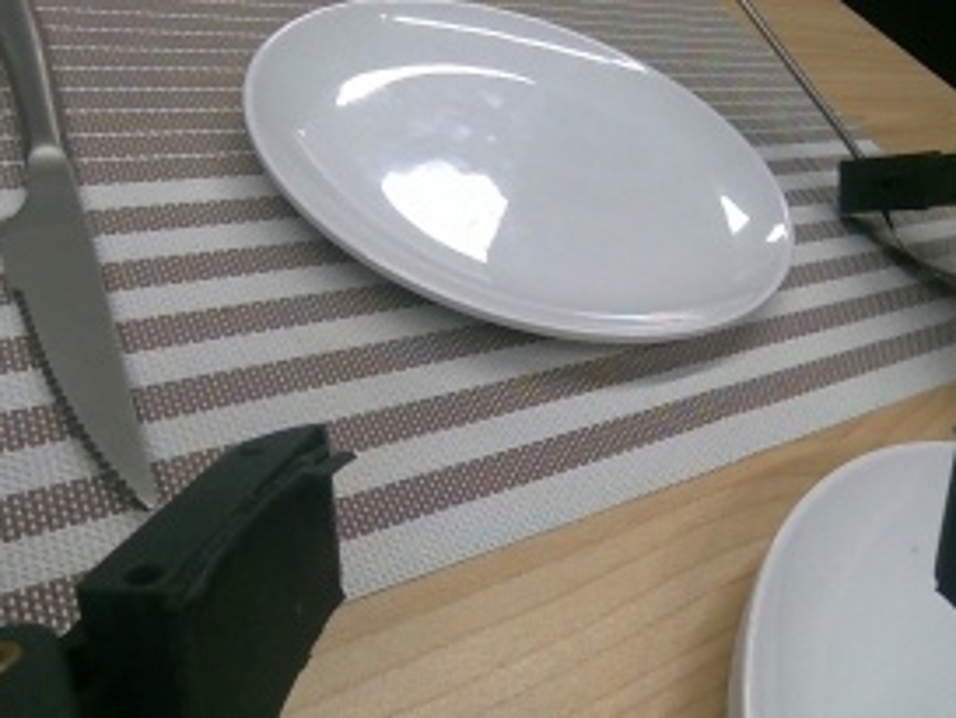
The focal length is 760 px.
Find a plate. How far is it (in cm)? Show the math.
Location: (502, 162)
Endpoints: (248, 82), (786, 261)
Apparent size = √((786 - 248)² + (261 - 82)²) = 567 px
Actual size ≈ 19.3 cm
Depth = focal length × actual size / apparent size = 760 × 19.3 / 567 = 25.9 cm
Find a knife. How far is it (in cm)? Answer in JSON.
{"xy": [54, 271], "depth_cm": 19.1}
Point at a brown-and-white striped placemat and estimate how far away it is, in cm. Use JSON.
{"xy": [513, 429], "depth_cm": 20.9}
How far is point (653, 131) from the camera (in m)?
0.327
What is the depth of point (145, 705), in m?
0.062
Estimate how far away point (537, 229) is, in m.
0.265
